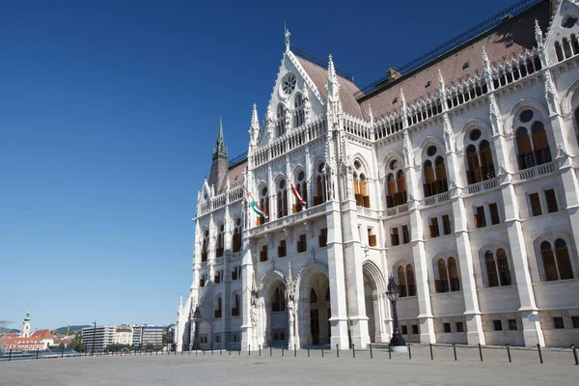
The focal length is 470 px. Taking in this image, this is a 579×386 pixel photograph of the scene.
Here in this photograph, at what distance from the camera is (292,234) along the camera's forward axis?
147 feet

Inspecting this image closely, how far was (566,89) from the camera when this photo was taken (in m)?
32.0

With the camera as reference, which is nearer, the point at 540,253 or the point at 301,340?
the point at 540,253

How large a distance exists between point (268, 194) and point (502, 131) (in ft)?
76.9

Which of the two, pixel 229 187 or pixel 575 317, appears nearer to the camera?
pixel 575 317

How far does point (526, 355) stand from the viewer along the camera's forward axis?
2439 cm

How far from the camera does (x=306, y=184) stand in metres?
44.8

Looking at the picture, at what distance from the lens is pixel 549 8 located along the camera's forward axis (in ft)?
119

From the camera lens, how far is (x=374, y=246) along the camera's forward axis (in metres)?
40.9

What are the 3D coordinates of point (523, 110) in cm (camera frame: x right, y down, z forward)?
(1721, -607, 3425)

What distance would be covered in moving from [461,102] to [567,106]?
819 centimetres

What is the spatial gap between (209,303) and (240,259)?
25.2ft

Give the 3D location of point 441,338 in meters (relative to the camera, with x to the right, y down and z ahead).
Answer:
(11.62, 11.10, 35.59)

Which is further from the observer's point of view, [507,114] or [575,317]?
[507,114]

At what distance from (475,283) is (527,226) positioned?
5.60 metres

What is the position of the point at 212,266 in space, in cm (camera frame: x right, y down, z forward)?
(-999, 961, 6062)

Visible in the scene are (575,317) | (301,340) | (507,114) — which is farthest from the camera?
(301,340)

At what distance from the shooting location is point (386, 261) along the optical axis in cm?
4103

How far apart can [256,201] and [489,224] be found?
24.5 meters

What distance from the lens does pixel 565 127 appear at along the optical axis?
31.7 m

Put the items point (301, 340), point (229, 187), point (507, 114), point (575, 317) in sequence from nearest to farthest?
point (575, 317), point (507, 114), point (301, 340), point (229, 187)

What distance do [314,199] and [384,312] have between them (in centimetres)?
1183

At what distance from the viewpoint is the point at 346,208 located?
39.7 meters
